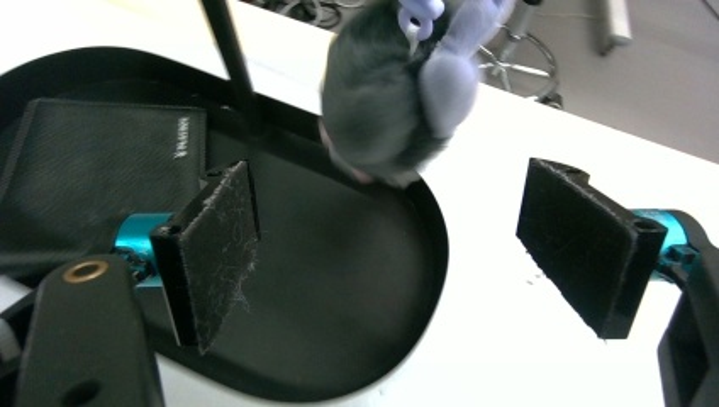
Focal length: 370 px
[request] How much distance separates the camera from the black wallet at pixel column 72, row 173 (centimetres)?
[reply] 19.4cm
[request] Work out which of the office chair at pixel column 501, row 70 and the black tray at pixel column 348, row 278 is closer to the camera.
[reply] the black tray
